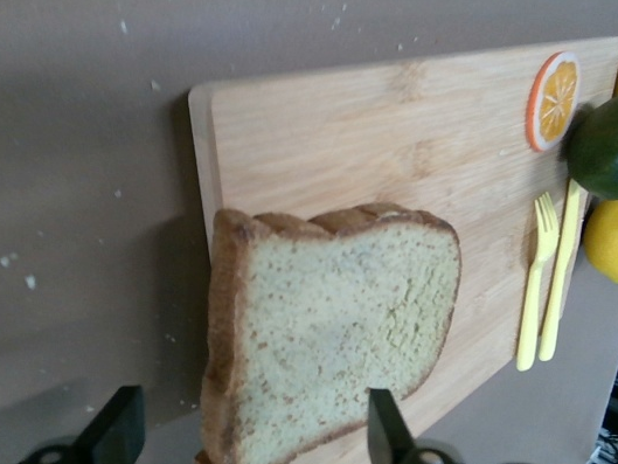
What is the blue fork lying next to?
The fork is yellow rather than blue, and it lies next to a yellow knife.
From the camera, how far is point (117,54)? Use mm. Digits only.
136
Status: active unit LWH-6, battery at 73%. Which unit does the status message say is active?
The active unit is LWH-6.
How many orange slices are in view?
There is one orange slice in view.
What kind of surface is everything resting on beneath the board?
It is resting on a plain grey-brown surface with a few pale crumbs scattered on it.
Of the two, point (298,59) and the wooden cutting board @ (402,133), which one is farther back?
wooden cutting board @ (402,133)
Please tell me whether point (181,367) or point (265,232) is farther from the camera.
point (181,367)
